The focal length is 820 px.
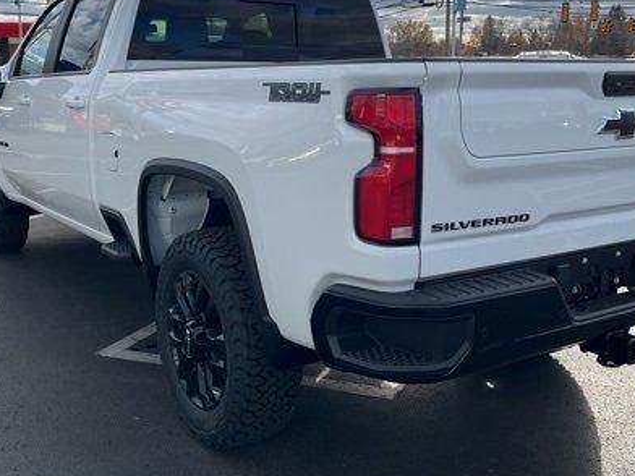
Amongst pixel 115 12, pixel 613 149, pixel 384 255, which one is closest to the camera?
pixel 384 255

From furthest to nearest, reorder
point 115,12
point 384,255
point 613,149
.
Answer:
point 115,12 > point 613,149 > point 384,255

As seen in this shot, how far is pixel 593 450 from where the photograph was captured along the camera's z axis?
133 inches

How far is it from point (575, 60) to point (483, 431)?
165 centimetres

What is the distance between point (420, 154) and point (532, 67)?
21.5 inches

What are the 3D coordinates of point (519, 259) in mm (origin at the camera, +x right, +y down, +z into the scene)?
(664, 71, 2703)

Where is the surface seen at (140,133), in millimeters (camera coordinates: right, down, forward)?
(-787, -465, 3661)

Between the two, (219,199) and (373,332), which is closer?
(373,332)

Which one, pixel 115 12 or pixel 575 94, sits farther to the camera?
pixel 115 12

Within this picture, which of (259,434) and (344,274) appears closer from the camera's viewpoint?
(344,274)

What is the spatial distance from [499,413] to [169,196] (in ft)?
5.90

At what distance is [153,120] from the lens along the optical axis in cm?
353

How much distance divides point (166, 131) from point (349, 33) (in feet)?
6.71

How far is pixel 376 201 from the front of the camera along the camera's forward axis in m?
2.44

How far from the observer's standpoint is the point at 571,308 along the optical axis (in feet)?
9.46

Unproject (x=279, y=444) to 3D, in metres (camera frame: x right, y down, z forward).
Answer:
(-0.16, 0.85, 3.48)

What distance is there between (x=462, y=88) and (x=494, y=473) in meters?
1.57

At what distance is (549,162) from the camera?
9.01 ft

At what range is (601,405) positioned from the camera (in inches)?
150

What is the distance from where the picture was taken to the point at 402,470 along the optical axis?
327cm

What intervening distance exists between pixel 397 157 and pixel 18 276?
14.7 ft

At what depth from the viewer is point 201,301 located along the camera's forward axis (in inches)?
134

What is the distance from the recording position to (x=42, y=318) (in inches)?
203
